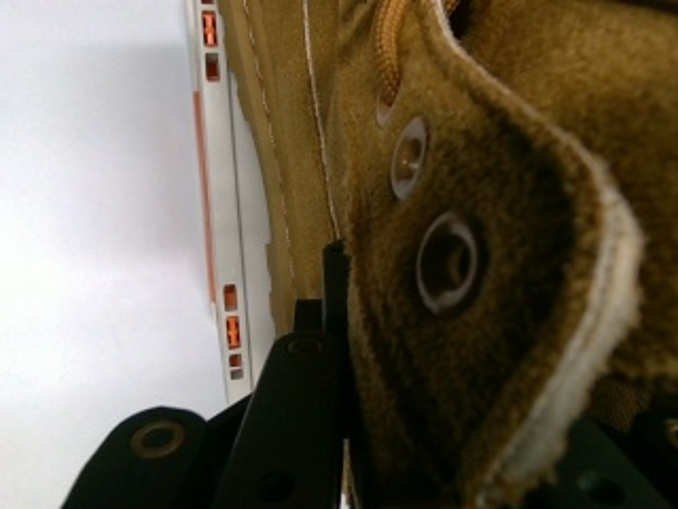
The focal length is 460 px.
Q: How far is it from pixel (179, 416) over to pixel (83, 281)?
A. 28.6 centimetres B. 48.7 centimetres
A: A
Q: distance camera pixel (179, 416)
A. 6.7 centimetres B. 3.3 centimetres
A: A
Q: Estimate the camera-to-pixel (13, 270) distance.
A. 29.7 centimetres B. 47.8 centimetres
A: A
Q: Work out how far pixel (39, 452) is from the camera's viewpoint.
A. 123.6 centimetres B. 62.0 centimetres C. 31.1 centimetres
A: C
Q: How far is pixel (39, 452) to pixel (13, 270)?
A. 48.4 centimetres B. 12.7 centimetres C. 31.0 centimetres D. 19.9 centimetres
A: B
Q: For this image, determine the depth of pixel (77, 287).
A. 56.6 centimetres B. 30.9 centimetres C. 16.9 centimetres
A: B
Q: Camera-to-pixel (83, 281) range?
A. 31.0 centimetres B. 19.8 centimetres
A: A
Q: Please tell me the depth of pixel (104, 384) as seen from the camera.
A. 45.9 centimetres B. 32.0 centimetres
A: B
